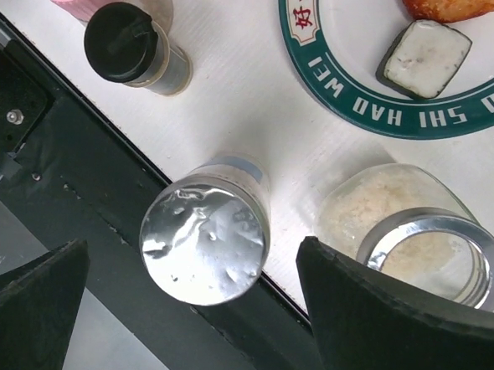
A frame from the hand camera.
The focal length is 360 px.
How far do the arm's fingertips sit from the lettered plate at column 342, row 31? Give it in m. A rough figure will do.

Measured from the fingertips, the lettered plate at column 342, row 31 is 0.21 m away.

